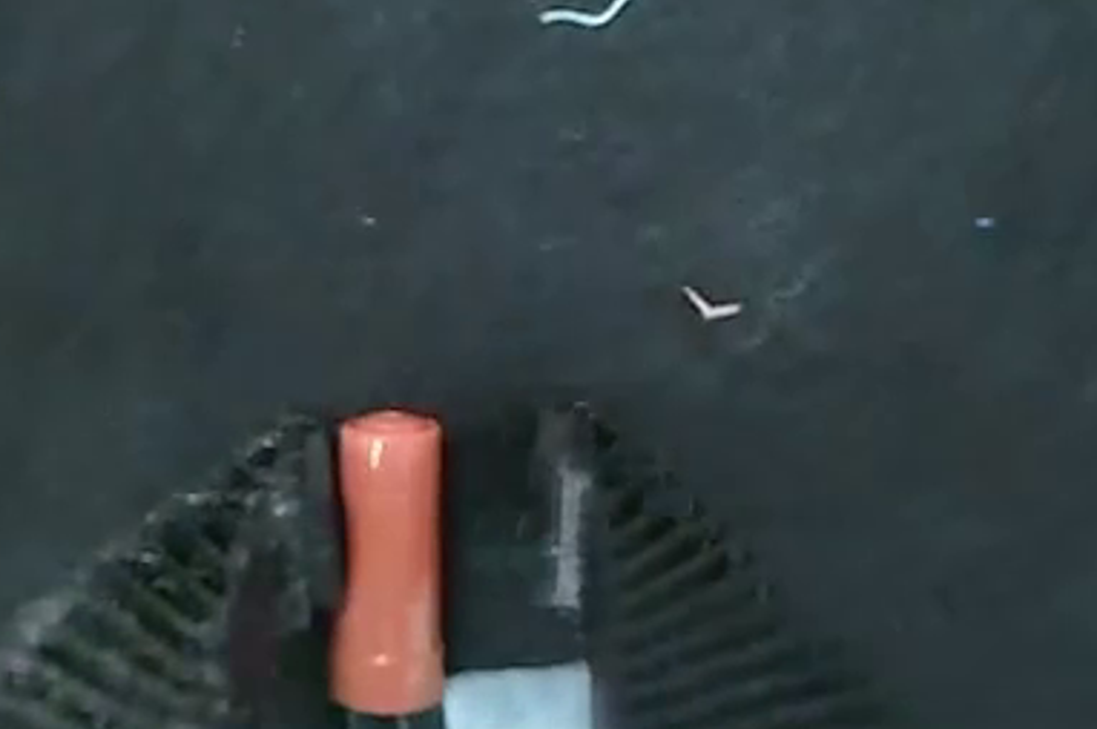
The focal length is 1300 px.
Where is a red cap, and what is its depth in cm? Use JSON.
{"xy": [389, 584], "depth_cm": 11.6}
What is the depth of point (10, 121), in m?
0.119
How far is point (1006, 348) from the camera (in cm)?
13.1
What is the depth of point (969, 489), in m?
0.132
